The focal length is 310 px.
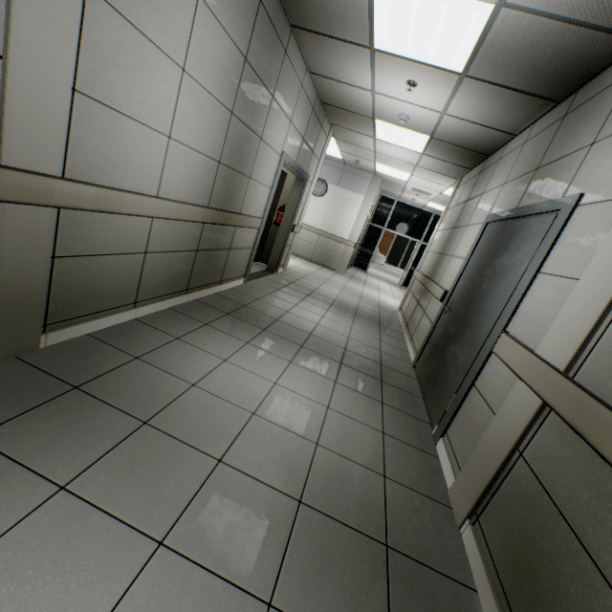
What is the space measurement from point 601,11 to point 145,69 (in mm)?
3028

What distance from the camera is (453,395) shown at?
271 centimetres

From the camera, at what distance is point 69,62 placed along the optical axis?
1588 mm

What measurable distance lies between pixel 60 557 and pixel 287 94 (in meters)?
4.81

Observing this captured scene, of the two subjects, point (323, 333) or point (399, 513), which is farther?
point (323, 333)

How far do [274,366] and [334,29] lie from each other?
3.56m

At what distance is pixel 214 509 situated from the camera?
4.84 feet

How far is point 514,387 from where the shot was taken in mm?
1899

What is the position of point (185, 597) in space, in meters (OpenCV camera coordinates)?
(-0.45, 1.08, 1.13)

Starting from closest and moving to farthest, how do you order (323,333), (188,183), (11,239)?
(11,239), (188,183), (323,333)

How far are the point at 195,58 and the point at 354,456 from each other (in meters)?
3.24

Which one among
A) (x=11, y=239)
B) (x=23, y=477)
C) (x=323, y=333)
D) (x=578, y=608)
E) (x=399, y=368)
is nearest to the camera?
(x=578, y=608)

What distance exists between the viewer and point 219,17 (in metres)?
2.45

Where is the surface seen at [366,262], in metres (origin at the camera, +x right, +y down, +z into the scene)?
(2.66, -1.91, 13.43)

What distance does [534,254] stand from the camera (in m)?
2.35

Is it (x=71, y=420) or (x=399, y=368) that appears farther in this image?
(x=399, y=368)

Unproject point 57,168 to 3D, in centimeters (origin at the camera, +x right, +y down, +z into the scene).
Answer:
(-141, -78, 174)

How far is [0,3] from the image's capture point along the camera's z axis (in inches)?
51.1

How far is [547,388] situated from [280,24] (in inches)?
163

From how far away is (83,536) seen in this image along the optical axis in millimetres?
1196

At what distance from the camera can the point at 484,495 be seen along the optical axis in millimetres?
1806

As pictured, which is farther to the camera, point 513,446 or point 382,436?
point 382,436

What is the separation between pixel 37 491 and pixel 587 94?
4.56m
